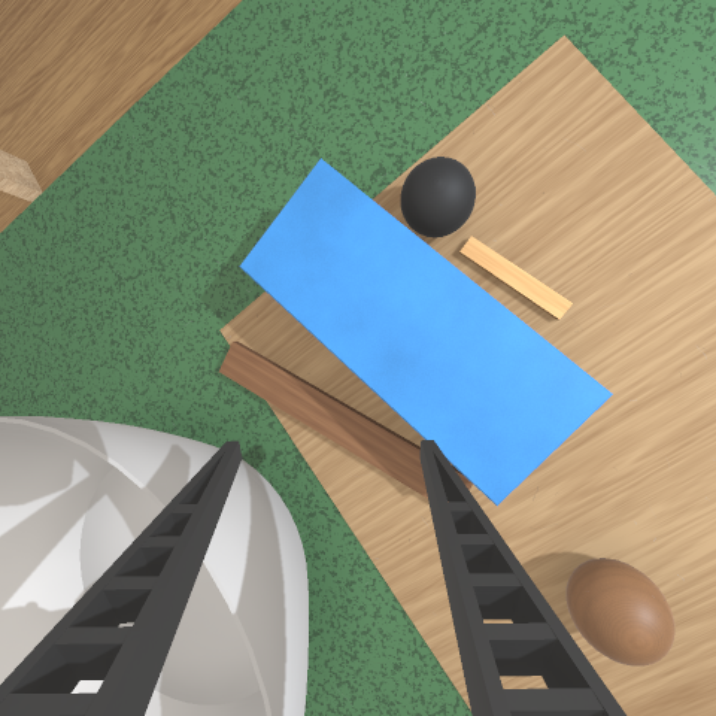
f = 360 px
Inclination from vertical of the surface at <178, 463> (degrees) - 14 deg
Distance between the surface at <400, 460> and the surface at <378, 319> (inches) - 3.5 inches
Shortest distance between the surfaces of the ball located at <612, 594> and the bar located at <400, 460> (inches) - 2.4 inches
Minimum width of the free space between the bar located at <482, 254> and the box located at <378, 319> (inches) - 0.6 inches
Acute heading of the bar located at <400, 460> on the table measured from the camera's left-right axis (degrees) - 28 deg
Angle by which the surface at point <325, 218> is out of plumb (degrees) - 90 deg
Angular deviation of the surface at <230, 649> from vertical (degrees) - 90 deg
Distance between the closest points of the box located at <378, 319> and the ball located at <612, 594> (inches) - 2.3 inches
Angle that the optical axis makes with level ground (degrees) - 76 deg
